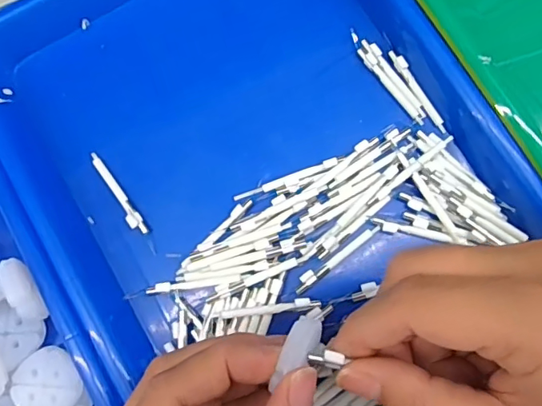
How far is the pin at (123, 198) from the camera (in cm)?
30.2
